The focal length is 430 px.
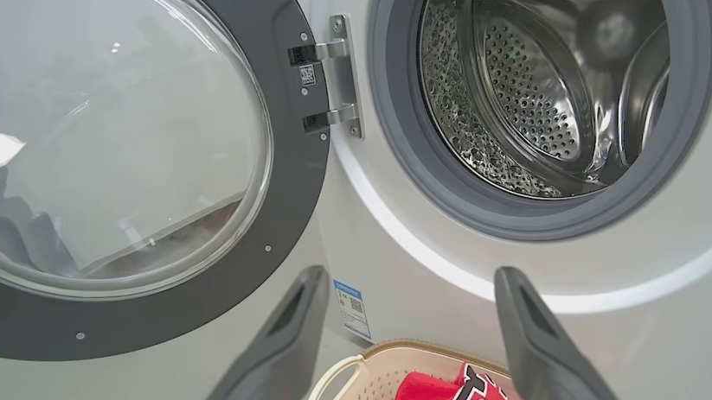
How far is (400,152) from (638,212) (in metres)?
0.25

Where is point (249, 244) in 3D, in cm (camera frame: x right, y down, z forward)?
(-11.3, 4.9, 46.5)

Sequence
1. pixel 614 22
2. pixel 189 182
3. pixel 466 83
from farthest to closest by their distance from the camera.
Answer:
1. pixel 466 83
2. pixel 614 22
3. pixel 189 182

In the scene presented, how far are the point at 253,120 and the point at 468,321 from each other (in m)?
0.33

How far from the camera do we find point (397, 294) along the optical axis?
0.58 m

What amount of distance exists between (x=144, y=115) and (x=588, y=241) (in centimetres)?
39.8

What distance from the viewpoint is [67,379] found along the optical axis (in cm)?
75.6

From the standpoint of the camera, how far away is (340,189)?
569mm

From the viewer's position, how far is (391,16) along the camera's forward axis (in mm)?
431

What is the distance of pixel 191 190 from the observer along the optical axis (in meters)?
0.40

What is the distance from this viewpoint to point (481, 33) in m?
0.68

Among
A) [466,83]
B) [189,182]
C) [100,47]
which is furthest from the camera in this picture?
[466,83]

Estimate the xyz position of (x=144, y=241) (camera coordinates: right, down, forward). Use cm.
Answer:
(-18.7, 3.8, 39.1)

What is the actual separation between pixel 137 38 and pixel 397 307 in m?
0.43

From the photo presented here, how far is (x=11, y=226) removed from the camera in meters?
0.34

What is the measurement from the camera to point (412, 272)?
0.54 metres

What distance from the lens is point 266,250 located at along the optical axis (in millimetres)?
483

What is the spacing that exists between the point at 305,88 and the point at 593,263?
1.101 feet

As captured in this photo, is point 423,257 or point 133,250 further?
point 423,257

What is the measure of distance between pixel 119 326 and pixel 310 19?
365 millimetres

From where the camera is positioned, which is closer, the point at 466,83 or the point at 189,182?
the point at 189,182

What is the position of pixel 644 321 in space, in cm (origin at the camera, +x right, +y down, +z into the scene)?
(25.5, 10.7, 34.6)

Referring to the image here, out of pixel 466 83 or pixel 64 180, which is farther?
pixel 466 83
